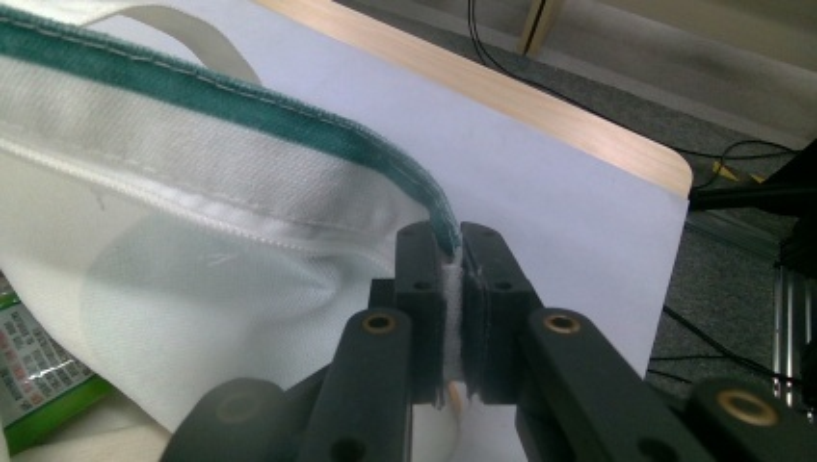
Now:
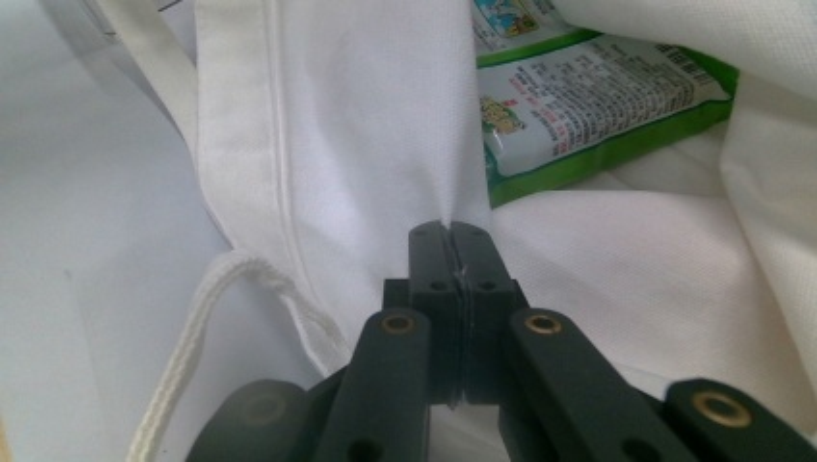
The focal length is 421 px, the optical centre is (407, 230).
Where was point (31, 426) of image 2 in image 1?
out of view
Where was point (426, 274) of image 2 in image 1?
on the gripper
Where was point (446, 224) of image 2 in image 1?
moved
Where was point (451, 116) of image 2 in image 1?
out of view
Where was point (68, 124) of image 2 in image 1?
out of view
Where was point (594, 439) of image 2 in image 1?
on the gripper
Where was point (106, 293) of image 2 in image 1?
out of view
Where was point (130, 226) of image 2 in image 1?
out of view
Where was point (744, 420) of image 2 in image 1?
on the gripper
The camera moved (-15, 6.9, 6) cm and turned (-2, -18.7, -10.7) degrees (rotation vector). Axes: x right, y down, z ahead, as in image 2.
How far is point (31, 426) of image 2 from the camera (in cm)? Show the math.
In image 1: out of view, so can't triangulate
Depth ≈ 14.6 cm
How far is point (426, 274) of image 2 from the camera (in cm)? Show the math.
In image 1: it moves with the camera, so can't triangulate
Depth ≈ 8.3 cm
